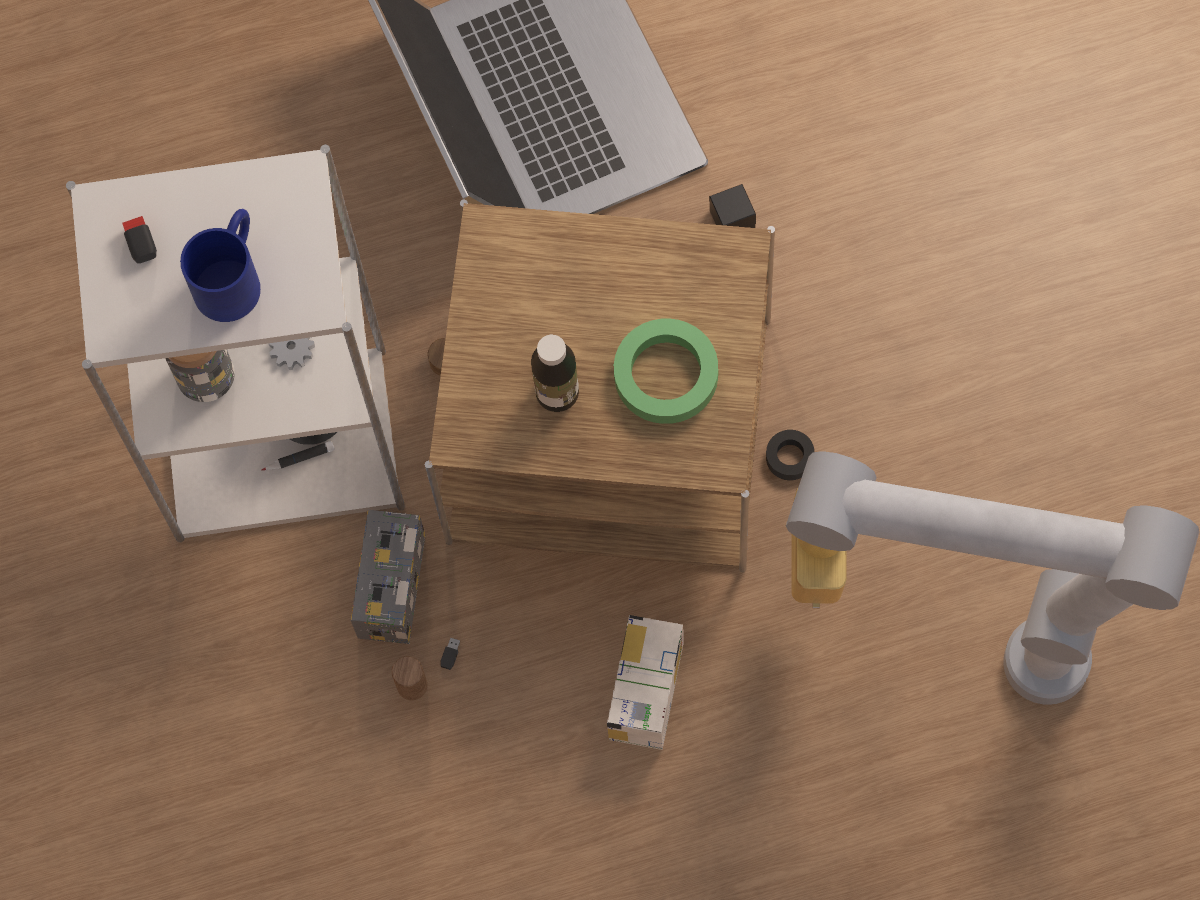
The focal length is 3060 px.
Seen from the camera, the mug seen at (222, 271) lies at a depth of 308 cm.
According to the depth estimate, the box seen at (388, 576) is 349 cm from the camera.
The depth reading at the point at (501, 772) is 349 cm.
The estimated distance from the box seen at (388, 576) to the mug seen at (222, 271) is 54 cm.
